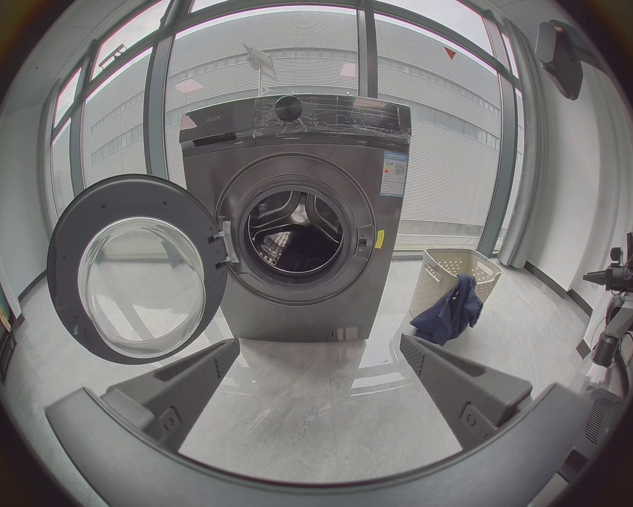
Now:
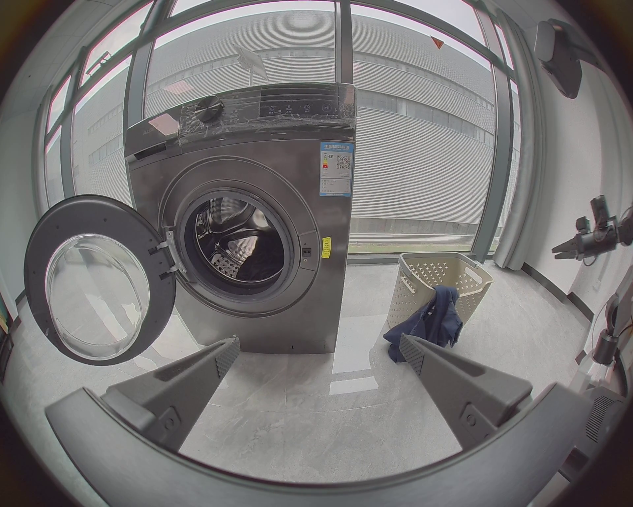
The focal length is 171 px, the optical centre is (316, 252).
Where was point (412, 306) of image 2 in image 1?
[437, 294]
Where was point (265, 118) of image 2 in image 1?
[342, 125]
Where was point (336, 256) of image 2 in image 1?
[386, 247]
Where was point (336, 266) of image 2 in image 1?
[385, 256]
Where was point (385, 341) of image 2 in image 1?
[412, 327]
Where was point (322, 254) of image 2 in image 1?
[376, 245]
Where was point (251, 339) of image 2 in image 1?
[292, 328]
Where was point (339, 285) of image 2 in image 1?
[384, 273]
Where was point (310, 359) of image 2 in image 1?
[346, 346]
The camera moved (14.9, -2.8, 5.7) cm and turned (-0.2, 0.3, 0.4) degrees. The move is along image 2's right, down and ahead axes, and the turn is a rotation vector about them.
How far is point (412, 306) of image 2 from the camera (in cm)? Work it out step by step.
In image 1: (437, 294)
Lens distortion: too large to triangulate
Estimated depth: about 54.4 cm
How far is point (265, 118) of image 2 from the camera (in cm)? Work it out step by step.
In image 1: (342, 125)
Lens distortion: too large to triangulate
Estimated depth: about 26.4 cm
